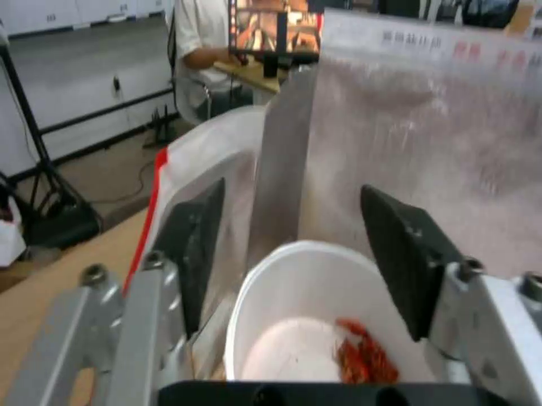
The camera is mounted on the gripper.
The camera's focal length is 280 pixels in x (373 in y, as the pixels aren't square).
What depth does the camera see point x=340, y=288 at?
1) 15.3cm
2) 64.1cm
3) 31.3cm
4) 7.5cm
3
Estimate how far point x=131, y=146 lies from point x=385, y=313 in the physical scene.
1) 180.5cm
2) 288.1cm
2
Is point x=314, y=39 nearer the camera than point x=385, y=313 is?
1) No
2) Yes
1
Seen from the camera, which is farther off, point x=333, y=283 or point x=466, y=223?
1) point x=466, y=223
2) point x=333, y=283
2
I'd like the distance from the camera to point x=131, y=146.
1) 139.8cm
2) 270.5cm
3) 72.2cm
2
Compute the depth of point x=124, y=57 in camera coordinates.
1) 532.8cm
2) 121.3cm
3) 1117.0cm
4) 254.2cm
4
